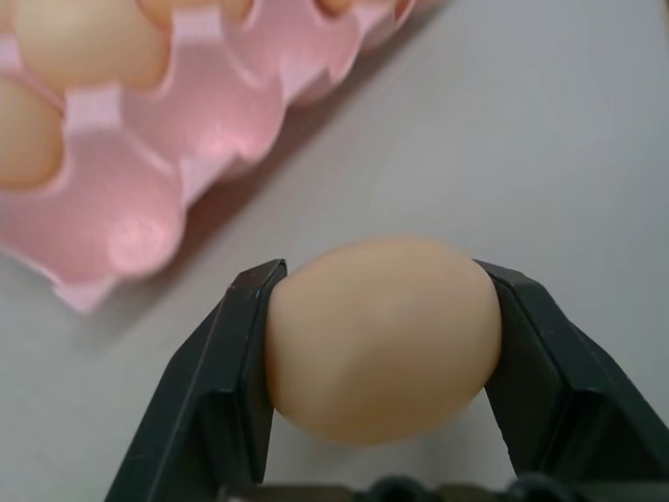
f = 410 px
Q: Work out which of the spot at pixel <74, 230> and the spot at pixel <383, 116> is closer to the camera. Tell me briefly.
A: The closer one is the spot at pixel <74, 230>.
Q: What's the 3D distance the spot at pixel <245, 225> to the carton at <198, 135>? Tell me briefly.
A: The distance is about 3.3 cm.
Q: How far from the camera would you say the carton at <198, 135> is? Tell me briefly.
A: 13.2 cm or so.
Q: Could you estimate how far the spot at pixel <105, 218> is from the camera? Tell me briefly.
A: Depth: 11.7 cm.
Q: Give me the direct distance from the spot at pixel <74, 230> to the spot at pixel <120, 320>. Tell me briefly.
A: ~2.8 cm
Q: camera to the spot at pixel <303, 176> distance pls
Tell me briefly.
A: The depth is 14.7 cm.
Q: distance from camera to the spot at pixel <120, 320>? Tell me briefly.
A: I'd say 11.8 cm.
